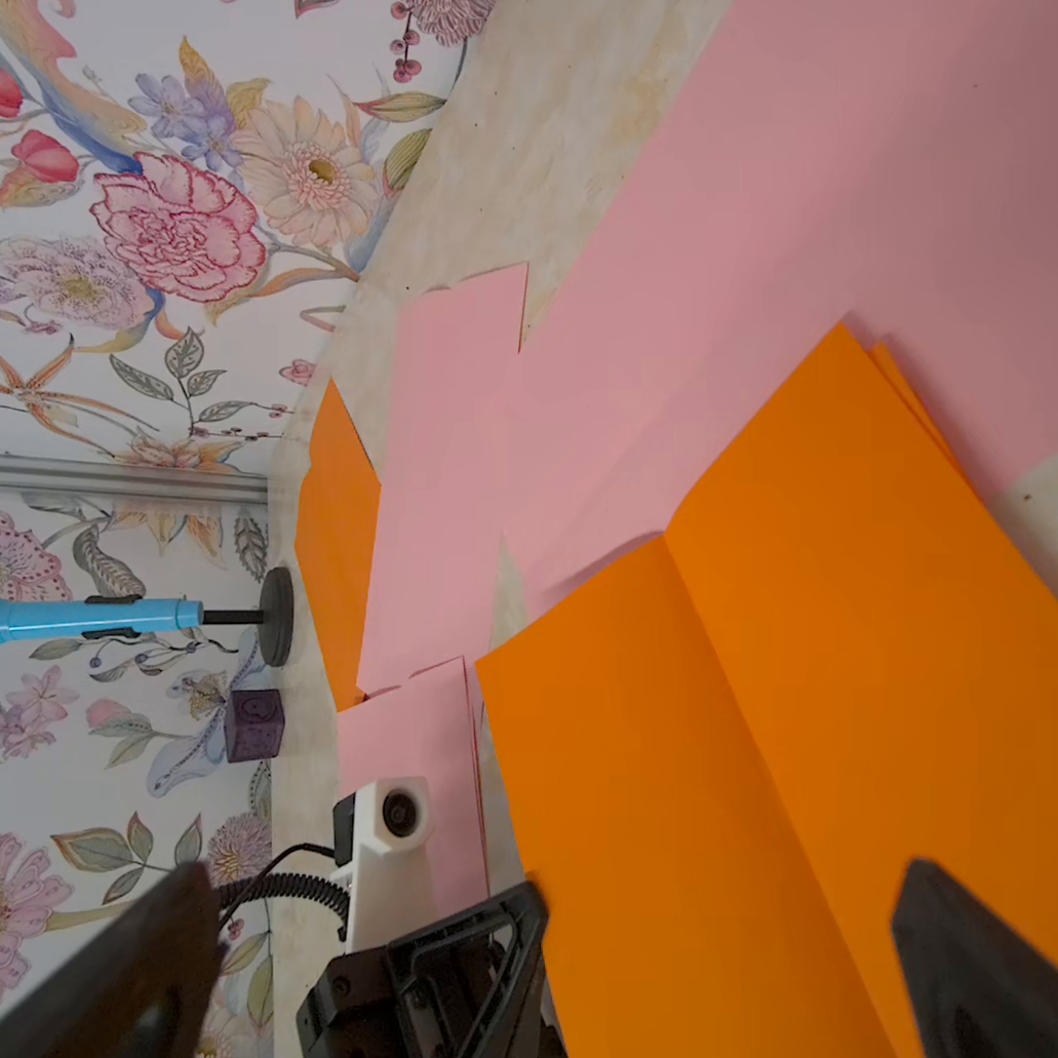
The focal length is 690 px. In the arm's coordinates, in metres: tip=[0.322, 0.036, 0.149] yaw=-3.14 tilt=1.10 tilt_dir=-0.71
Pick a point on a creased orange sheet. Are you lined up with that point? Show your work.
Creased orange sheet: at (941, 732)
Going straight down, the gripper lands at: (1009, 796)
Error right in the picture ≈ -0.015 m
Error up in the picture ≈ 0.013 m
Picture right, in the arm's axes = (cos(yaw), sin(yaw)) = (cos(-3.14), sin(-3.14)) = (-1.000, -0.002)
Picture up, in the arm's axes = (-sin(yaw), cos(yaw)) = (0.002, -1.000)
Move = error right × picture right + error up × picture up = -0.015 × (-1.000, -0.002) + 0.013 × (0.002, -1.000) = (0.015, -0.013) m
Goal = tip + move = (0.322, 0.036) + (0.015, -0.013) = (0.337, 0.023) m
Distance to move = √(0.015² + (-0.013)²) = 0.01985 m
Lined up (within 0.02 m)? 0.01985 < 0.02, so yes
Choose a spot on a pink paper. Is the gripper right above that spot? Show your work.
Pink paper: at (428, 616)
Going straight down, the gripper lands at: (1009, 796)
Error right in the picture ≈ -0.363 m
Error up in the picture ≈ 0.048 m
Picture right, in the arm's axes = (cos(yaw), sin(yaw)) = (cos(-3.14), sin(-3.14)) = (-1.000, -0.002)
Picture up, in the arm's axes = (-sin(yaw), cos(yaw)) = (0.002, -1.000)
Move = error right × picture right + error up × picture up = -0.363 × (-1.000, -0.002) + 0.048 × (0.002, -1.000) = (0.363, -0.047) m
Goal = tip + move = (0.322, 0.036) + (0.363, -0.047) = (0.685, -0.011) m
Distance to move = √(0.363² + (-0.047)²) = 0.366 m
Lined up (within 0.02 m)? 0.366 ≥ 0.02, so no
